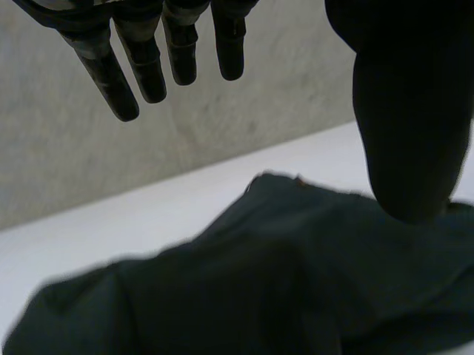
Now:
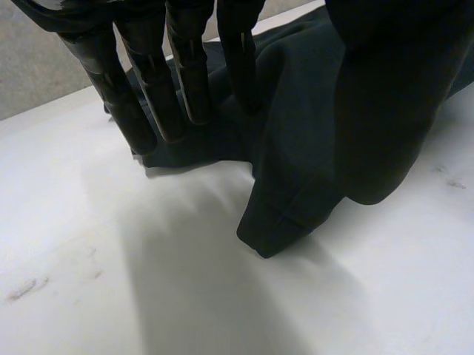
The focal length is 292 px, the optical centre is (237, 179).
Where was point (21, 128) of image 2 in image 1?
[25, 242]
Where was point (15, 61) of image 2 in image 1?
[39, 179]
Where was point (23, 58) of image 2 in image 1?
[46, 176]
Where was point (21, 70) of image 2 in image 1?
[42, 186]
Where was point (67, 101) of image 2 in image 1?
[75, 216]
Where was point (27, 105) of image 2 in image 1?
[39, 215]
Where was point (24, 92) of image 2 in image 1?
[40, 204]
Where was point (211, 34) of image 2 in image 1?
[219, 159]
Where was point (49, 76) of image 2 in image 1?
[65, 191]
